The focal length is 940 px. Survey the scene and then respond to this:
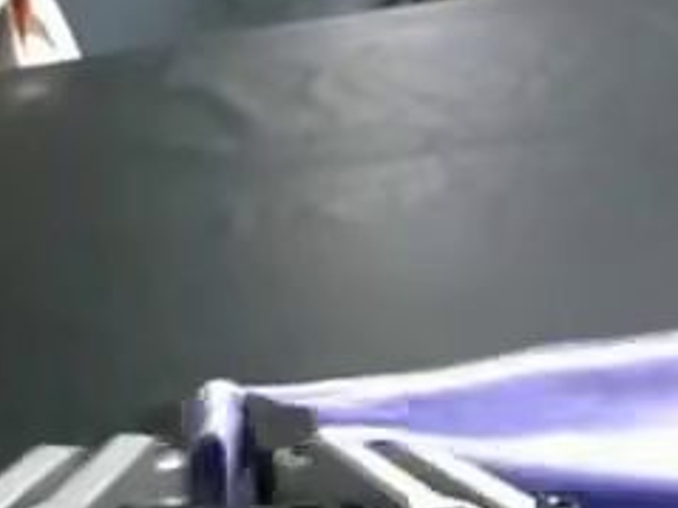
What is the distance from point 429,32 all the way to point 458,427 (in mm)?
371

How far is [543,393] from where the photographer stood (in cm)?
29.3

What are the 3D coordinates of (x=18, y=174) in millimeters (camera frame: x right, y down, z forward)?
(-177, -44, 494)

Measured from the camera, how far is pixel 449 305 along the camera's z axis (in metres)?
0.371

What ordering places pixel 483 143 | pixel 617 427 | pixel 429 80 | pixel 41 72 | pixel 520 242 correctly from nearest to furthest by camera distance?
pixel 617 427
pixel 520 242
pixel 483 143
pixel 429 80
pixel 41 72

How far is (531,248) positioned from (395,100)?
15.8 centimetres

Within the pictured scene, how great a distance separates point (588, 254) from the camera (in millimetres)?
395

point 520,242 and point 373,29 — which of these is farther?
point 373,29

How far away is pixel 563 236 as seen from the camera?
0.406 metres

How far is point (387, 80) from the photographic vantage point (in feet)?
1.804

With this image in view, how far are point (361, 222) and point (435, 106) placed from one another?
4.84 inches

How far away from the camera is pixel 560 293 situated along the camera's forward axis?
0.374 meters

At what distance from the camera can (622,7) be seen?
2.006 feet

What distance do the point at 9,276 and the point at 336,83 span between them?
0.774ft

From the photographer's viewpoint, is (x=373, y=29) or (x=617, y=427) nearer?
(x=617, y=427)

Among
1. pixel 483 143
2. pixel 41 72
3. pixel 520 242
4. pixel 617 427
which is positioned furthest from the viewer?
pixel 41 72

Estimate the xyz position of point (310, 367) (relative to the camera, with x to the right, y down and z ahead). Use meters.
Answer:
(-0.012, 0.041, 0.345)

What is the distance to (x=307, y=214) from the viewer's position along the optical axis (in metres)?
0.436

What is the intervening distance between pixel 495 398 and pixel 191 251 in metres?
0.175

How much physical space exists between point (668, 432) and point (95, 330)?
0.689 ft

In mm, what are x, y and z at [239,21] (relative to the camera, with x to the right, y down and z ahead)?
(-337, -781, 3087)

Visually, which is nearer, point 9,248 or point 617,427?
point 617,427

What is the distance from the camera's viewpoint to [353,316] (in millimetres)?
370
